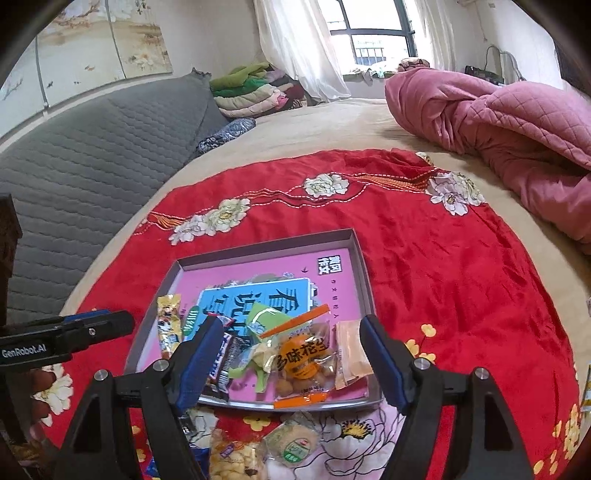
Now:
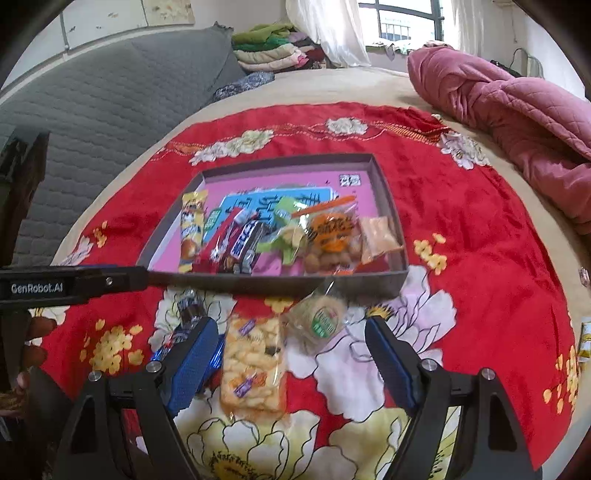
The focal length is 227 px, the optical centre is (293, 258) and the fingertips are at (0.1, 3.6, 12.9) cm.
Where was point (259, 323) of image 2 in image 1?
[237, 448]
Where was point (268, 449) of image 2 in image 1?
out of view
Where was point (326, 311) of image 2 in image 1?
[297, 442]
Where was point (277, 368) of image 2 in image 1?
out of view
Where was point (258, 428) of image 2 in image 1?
out of view
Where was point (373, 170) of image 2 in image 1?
[354, 250]
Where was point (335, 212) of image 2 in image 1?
[306, 331]
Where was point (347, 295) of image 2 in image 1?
[325, 412]
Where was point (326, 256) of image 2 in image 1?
[298, 382]
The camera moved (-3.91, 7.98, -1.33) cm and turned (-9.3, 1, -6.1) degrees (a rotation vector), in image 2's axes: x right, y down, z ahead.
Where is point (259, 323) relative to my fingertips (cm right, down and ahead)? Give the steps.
In image 1: (237, 448)
Lens distortion: too large to triangulate
Depth: about 17.5 cm
Right of the camera: about -2.7 cm
Down from the camera: about 5.2 cm
Offset = (right, down, depth) - fingertips = (-2.7, 5.2, 17.5) - (0.1, 3.6, 12.9) = (-2.8, 1.6, 4.6) cm
Between the fingers? no
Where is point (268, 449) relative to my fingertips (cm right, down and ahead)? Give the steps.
In image 1: out of view, so can't triangulate
Depth: about 12.3 cm
Right of the camera: about -1.8 cm
Down from the camera: about 14.2 cm
Offset = (right, down, depth) - fingertips = (-1.8, 14.2, 12.3) - (0.1, 3.6, 12.9) = (-1.9, 10.6, -0.6) cm
Between the fingers? no
